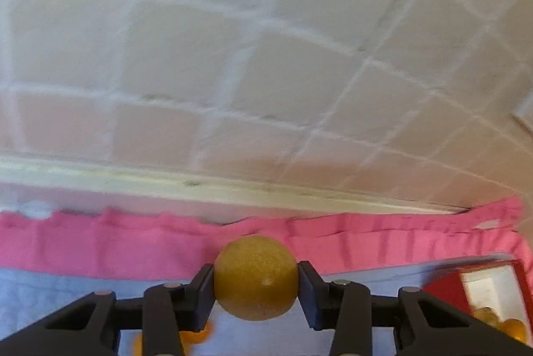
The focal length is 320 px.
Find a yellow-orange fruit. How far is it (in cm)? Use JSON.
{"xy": [255, 284], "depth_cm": 12.5}
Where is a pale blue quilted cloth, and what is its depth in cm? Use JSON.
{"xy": [0, 305], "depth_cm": 15.6}
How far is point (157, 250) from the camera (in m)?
0.244
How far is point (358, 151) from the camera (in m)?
0.271
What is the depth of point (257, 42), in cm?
16.9
